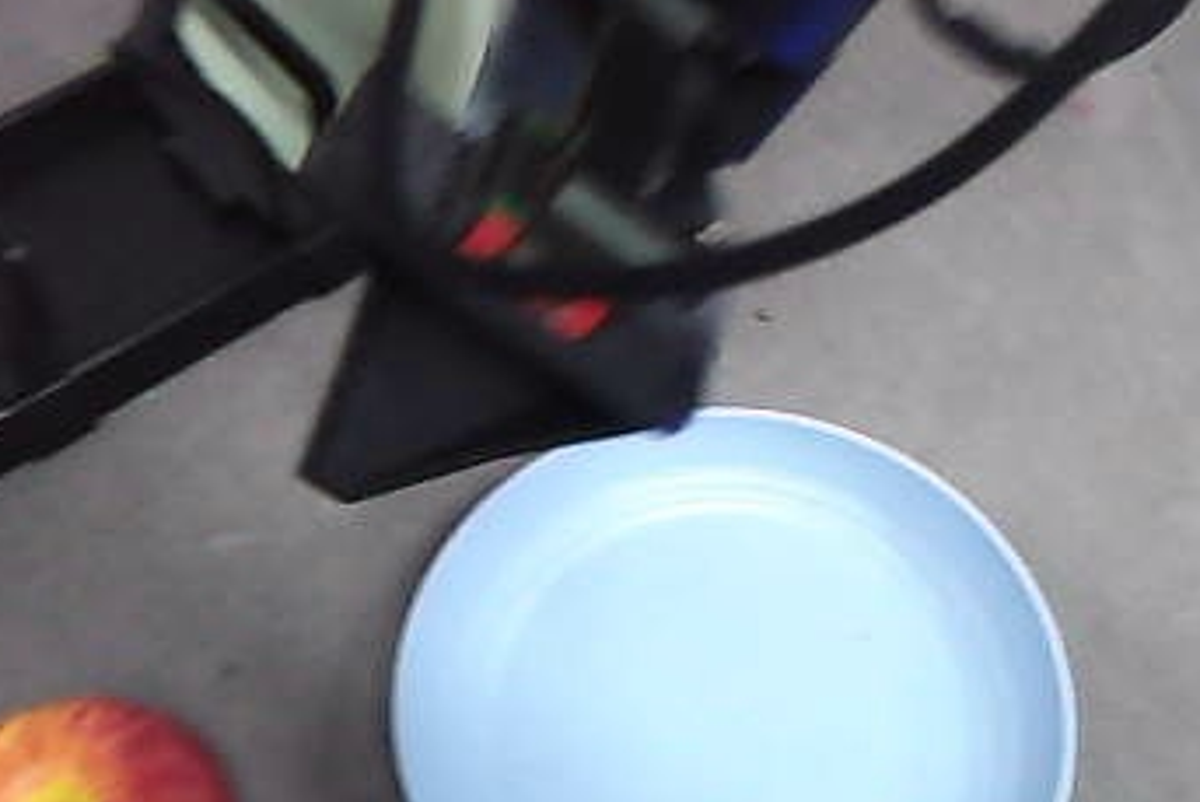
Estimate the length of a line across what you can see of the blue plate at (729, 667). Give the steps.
True size: about 19.8 cm
Edge pixels: (393, 700), (1071, 717)
Apparent size = sqrt((1071 - 393)^2 + (717 - 700)^2) = 678 px
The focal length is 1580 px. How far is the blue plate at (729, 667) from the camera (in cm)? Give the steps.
Distance from the camera = focal length * true size / apparent size = 1580 * 19.8 / 678 = 46.1 cm
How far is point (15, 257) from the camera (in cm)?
45.4
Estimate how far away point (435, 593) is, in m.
0.472
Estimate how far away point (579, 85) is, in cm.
28.6
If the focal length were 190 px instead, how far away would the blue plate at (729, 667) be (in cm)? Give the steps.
Distance from the camera = focal length * true size / apparent size = 190 * 19.8 / 678 = 5.5 cm
